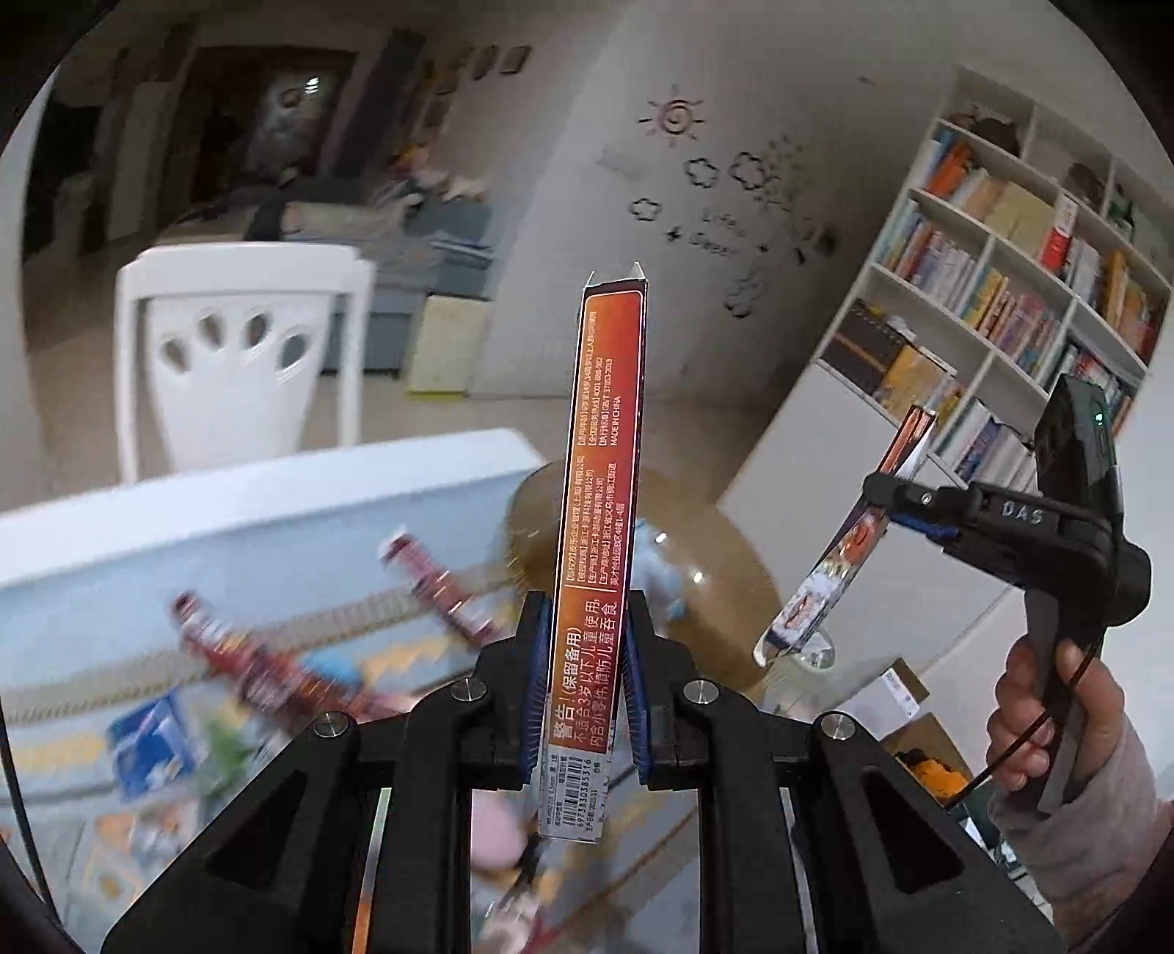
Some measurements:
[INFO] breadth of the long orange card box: 0.7 in.
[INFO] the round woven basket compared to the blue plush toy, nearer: The blue plush toy.
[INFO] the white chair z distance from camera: 17.1 in.
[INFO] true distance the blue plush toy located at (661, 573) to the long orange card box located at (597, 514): 9.3 in.
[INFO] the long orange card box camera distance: 4.2 in.
